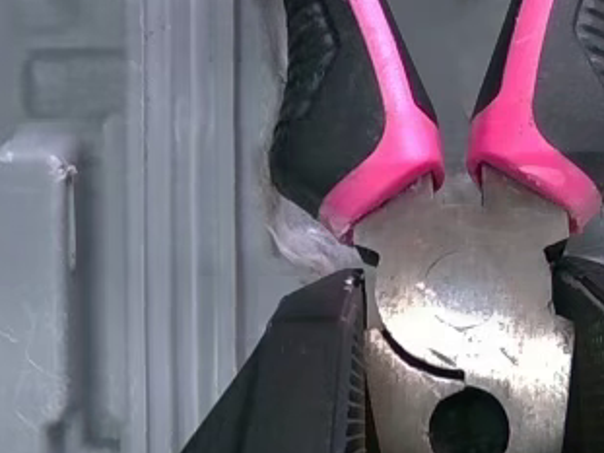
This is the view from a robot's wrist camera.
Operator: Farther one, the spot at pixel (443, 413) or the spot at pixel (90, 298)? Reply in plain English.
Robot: My answer is the spot at pixel (90, 298).
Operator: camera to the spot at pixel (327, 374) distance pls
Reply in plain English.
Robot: It's 7.2 cm away.
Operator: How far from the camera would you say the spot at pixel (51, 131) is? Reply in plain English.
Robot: I'd say 14.9 cm.
